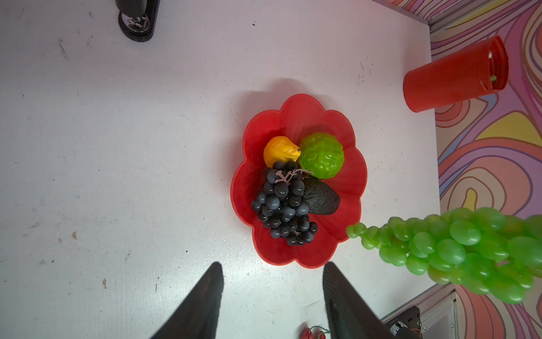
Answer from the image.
Relative to my fingers, the avocado is on my right.
In the photo, the yellow fruit is found to the right of the gripper.
The lateral offset of the bumpy green ball from the gripper fingertips is 78 millimeters to the right.
Measured left/right from the fingertips, the red scalloped fruit bowl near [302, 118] sits 55 millimeters to the right.
In the gripper's frame, the red scalloped fruit bowl sits relative to its pointing line, up or down, at 11 millimeters up.
